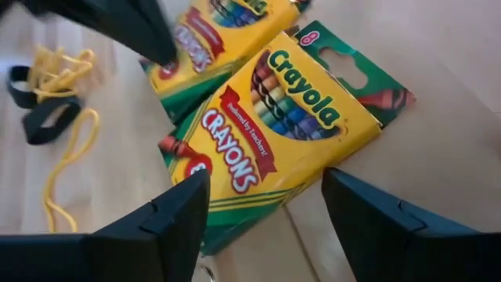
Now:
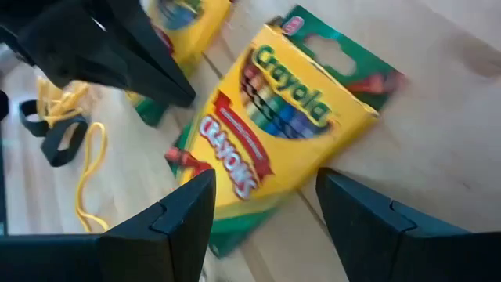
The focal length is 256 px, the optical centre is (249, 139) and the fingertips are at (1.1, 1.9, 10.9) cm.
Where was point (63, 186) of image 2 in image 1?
[35, 166]
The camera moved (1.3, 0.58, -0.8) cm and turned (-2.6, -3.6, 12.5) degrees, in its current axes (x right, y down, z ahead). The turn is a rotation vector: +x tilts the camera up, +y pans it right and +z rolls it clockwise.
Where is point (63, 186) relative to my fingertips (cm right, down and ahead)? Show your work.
Match in image 1: (35, 166)
Lens distortion: small
Without the rotation = (35, 166) rotated by (2.6, 3.6, -12.5) degrees = (71, 195)
Parallax in y = 195 − 186 = 9 px, too small to triangulate
Depth by eye ≈ 23.0 cm
Right of the camera ≈ -16.9 cm
Down from the camera ≈ 4.2 cm
From the fingertips = (right, down, depth) − fingertips = (-16.9, 4.2, 23.0) − (1.1, 1.9, 10.9) = (-18.0, 2.3, 12.1) cm
Between the fingers? no
